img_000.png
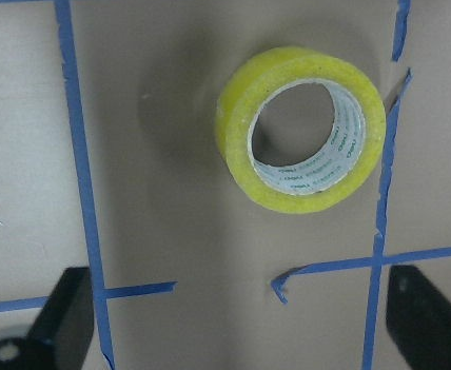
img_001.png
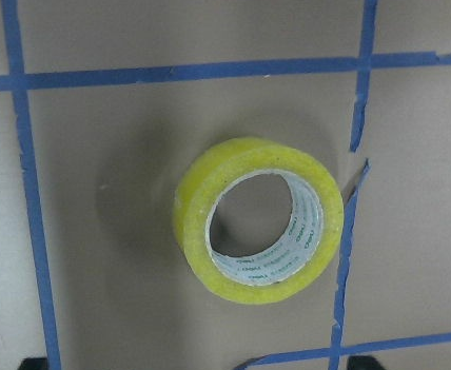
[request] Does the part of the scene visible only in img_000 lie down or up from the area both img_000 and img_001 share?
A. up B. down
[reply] B. down
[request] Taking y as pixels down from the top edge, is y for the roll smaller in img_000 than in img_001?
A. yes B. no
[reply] A. yes
